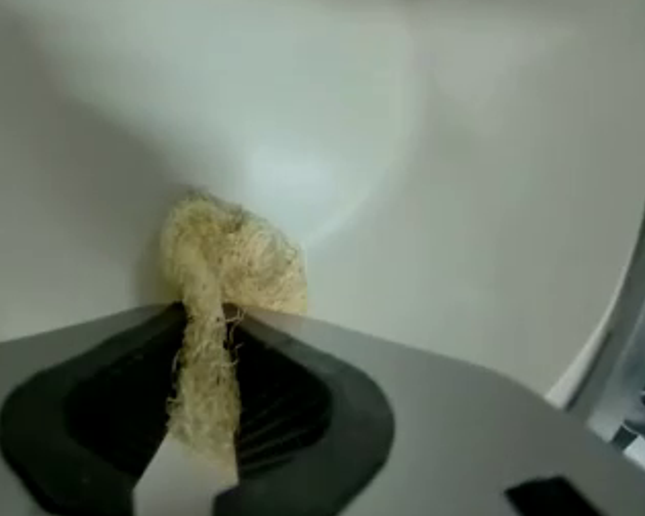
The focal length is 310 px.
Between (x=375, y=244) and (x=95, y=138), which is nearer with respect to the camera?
(x=95, y=138)

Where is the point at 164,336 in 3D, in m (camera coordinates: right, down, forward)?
(-0.046, 0.027, 0.090)

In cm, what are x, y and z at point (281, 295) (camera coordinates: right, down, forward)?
(-1.7, 1.6, 13.6)

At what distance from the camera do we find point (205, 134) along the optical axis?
108 mm

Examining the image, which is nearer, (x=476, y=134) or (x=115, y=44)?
(x=115, y=44)

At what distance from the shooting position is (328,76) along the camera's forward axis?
11.9 centimetres

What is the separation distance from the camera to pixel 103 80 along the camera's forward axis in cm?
8.3

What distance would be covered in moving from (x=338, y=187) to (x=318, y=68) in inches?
2.05

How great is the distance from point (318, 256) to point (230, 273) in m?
0.04

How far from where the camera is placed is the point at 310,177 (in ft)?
0.43

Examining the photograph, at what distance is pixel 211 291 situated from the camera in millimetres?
109

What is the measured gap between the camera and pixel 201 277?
0.362 feet

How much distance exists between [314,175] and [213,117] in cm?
4.9

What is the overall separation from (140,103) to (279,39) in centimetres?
6.5

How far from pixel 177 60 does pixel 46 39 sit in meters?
0.06

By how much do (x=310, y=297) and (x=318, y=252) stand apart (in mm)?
20

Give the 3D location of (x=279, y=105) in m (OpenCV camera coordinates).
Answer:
(-0.015, -0.061, 0.116)

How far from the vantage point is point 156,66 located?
91mm

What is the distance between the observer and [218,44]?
0.10 m

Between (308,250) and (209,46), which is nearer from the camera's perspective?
(209,46)

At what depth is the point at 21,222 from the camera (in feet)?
0.26
